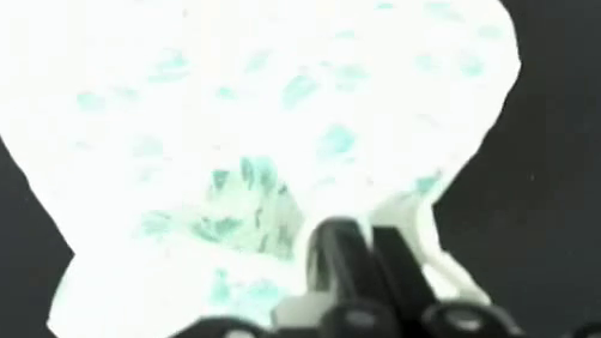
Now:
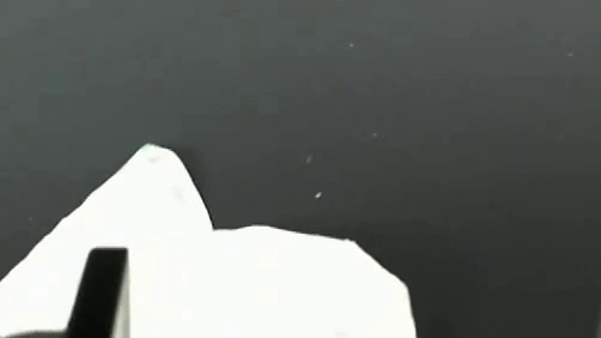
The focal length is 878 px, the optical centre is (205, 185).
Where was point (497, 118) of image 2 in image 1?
out of view
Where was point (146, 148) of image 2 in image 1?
out of view
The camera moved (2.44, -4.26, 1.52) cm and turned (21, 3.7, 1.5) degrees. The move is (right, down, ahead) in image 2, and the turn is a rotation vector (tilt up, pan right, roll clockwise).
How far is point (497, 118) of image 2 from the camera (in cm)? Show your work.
Match in image 1: out of view, so can't triangulate
Depth ≈ 30.5 cm
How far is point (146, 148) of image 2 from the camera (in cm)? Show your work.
Match in image 1: out of view, so can't triangulate
Depth ≈ 30.0 cm
